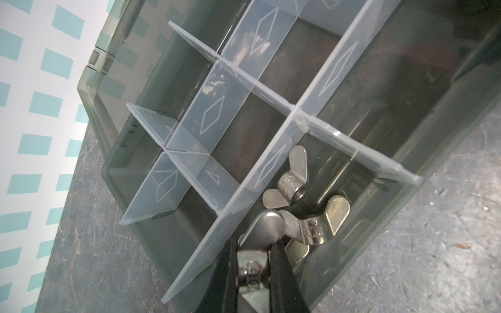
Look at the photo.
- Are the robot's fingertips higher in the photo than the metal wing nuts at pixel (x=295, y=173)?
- no
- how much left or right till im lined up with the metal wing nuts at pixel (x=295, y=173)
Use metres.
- 0.032 metres to the right
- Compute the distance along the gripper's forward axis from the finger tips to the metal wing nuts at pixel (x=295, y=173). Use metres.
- 0.049 metres
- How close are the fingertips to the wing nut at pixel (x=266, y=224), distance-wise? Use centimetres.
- 2.1 centimetres
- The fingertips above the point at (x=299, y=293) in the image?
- yes
